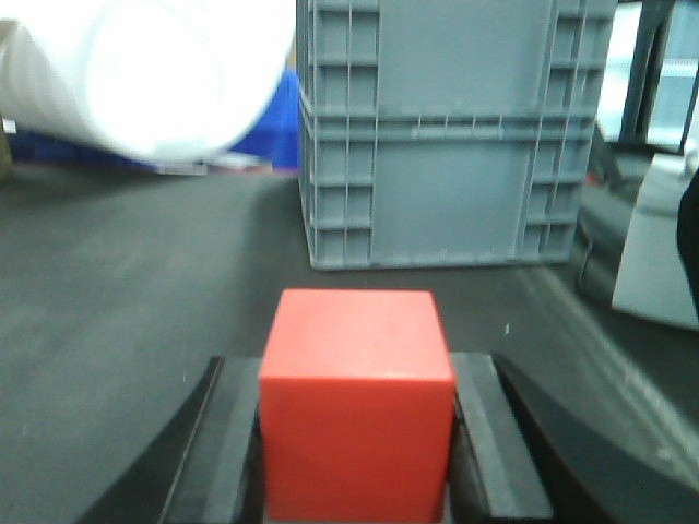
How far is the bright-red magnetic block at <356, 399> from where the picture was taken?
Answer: 4 in
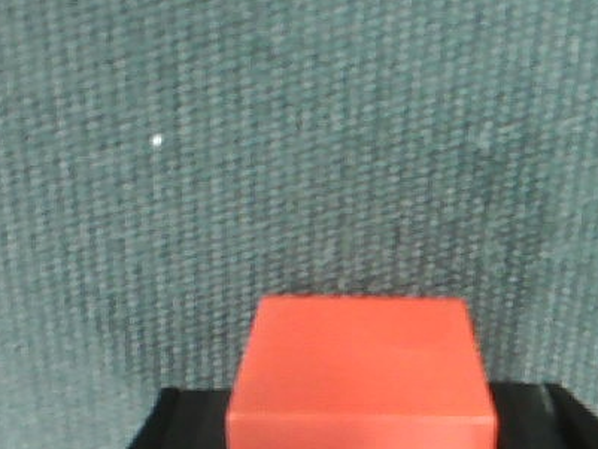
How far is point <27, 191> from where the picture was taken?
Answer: 5 in
